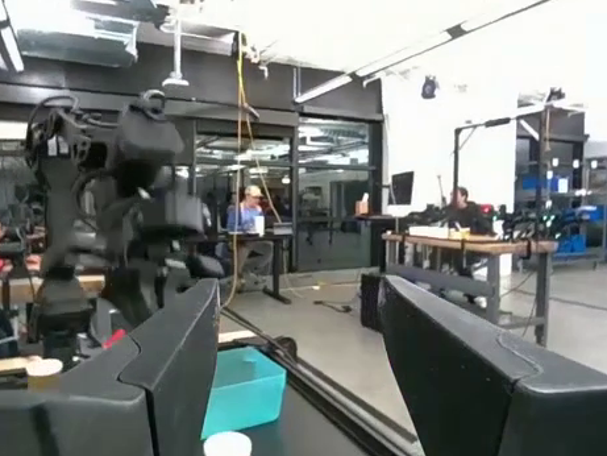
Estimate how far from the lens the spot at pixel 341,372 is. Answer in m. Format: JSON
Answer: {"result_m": 2.81}
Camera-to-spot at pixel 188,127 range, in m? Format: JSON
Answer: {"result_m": 4.46}
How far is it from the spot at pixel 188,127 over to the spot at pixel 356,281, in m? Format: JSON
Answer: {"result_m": 2.75}
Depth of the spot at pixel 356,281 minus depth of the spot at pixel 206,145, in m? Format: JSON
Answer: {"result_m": 0.92}
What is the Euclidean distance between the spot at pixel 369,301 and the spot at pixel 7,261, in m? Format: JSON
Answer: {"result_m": 2.78}
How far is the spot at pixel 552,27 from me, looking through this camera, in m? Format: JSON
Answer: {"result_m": 4.16}
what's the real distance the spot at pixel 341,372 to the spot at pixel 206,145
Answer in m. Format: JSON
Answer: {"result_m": 2.85}
